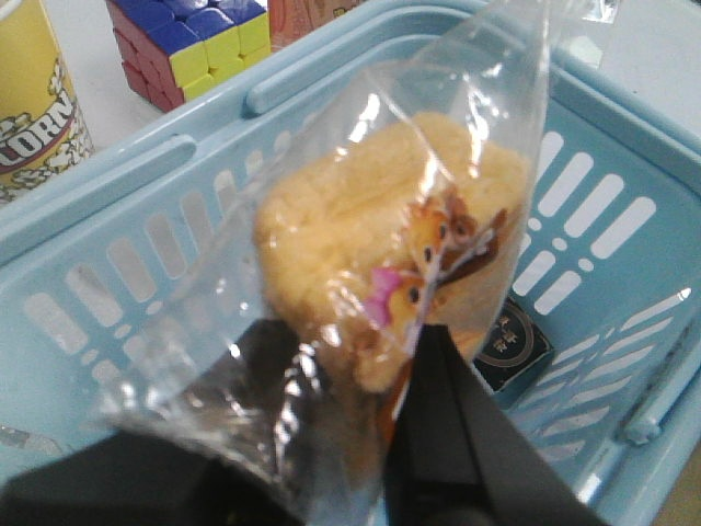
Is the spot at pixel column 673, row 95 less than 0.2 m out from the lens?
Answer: no
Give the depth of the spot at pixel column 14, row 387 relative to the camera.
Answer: 21.8 cm
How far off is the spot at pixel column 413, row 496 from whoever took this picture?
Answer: 7.1 cm
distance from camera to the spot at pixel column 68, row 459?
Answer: 7.0 cm
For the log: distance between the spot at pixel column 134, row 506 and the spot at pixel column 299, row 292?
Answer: 4.3 cm
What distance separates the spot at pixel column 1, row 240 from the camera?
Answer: 19.5 cm
